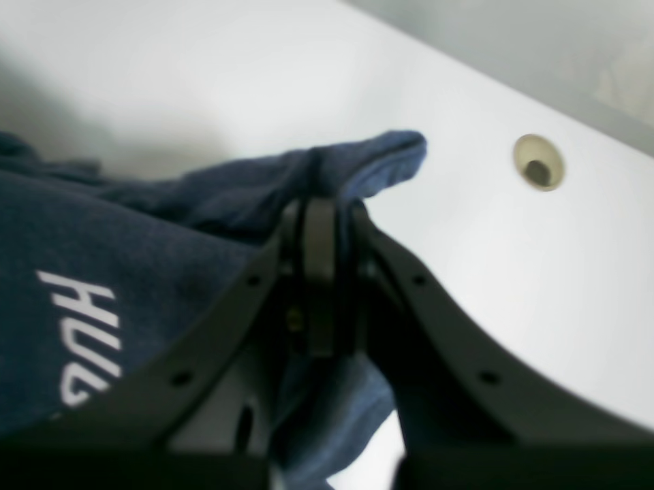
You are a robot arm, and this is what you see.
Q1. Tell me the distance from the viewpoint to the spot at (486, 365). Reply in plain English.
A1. Roughly 0.059 m from the viewpoint.

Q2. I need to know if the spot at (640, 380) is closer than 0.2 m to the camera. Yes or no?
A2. No

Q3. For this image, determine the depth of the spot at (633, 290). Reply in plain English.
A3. 0.377 m from the camera.

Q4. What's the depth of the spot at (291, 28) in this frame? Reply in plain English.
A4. That's 0.355 m.

